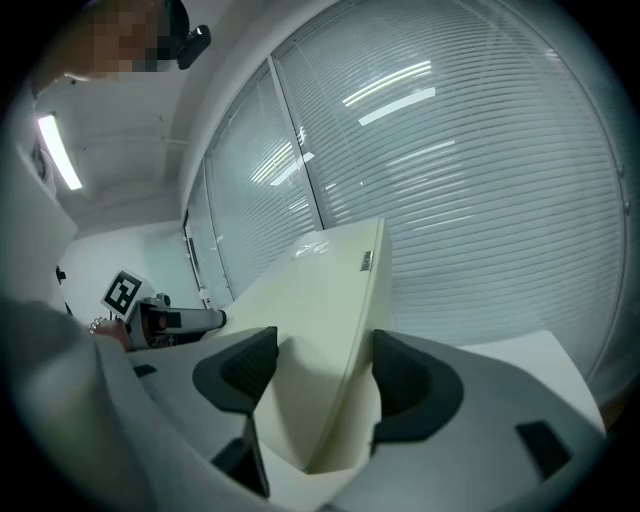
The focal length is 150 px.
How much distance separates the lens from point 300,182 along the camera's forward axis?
546mm

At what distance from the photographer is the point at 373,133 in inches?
14.33

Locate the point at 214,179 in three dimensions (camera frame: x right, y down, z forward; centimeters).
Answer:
(-88.3, -62.1, 102.4)

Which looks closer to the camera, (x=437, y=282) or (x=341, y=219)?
(x=437, y=282)

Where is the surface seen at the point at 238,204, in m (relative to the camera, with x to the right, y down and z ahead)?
(-0.512, -0.310, 0.844)

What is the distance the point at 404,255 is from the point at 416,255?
0.110ft

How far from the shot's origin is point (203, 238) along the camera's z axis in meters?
1.435

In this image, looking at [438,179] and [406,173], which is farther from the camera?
[406,173]

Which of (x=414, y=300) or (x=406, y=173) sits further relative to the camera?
(x=414, y=300)

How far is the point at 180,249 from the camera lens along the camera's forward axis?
2254mm

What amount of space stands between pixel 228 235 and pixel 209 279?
98.7 centimetres

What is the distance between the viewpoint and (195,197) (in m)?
1.445

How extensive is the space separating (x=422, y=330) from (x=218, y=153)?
1643mm

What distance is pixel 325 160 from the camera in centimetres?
47.4

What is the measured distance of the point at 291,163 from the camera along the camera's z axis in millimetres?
552

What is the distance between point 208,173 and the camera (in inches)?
43.09

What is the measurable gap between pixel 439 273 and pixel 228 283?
1414 millimetres
